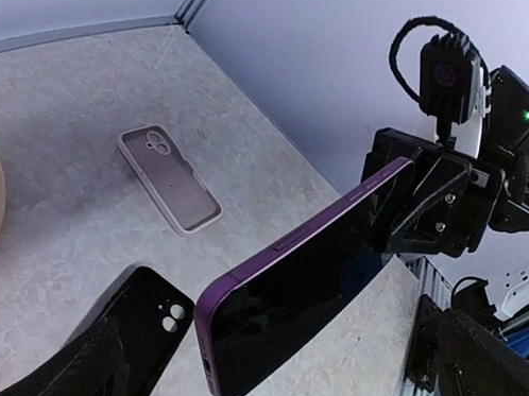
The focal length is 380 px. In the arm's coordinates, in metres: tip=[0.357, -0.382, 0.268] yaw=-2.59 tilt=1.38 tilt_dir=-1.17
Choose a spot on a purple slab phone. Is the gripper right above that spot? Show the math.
Purple slab phone: at (258, 313)
Where the gripper would land: (216, 369)
Error right in the picture ≈ 0.007 m
Error up in the picture ≈ 0.018 m
Picture right, in the arm's axes = (cos(yaw), sin(yaw)) = (cos(-2.59), sin(-2.59)) = (-0.852, -0.524)
Picture up, in the arm's axes = (-sin(yaw), cos(yaw)) = (0.524, -0.852)
Move = error right · picture right + error up · picture up = 0.007 · (-0.852, -0.524) + 0.018 · (0.524, -0.852) = (0.003, -0.019) m
Goal = tip + move = (0.357, -0.382) + (0.003, -0.019) = (0.360, -0.401) m
Length of the move = √(0.003² + (-0.019)²) = 0.019 m
Lined up (within 0.02 m)? 0.019 < 0.02, so yes
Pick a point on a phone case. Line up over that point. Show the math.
Phone case: at (187, 204)
Where the gripper would land: (216, 369)
Error right in the picture ≈ 0.052 m (measured in the arm's xy plane; from this camera angle, the point appears left of the landing spot)
Error up in the picture ≈ 0.262 m
Picture right, in the arm's axes = (cos(yaw), sin(yaw)) = (cos(-2.59), sin(-2.59)) = (-0.852, -0.524)
Picture up, in the arm's axes = (-sin(yaw), cos(yaw)) = (0.524, -0.852)
Move = error right · picture right + error up · picture up = 0.052 · (-0.852, -0.524) + 0.262 · (0.524, -0.852) = (0.093, -0.250) m
Goal = tip + move = (0.357, -0.382) + (0.093, -0.250) = (0.450, -0.632) m
Length of the move = √(0.093² + (-0.250)²) = 0.267 m
Lined up to begin with (within 0.02 m)? 0.267 ≥ 0.02, so no
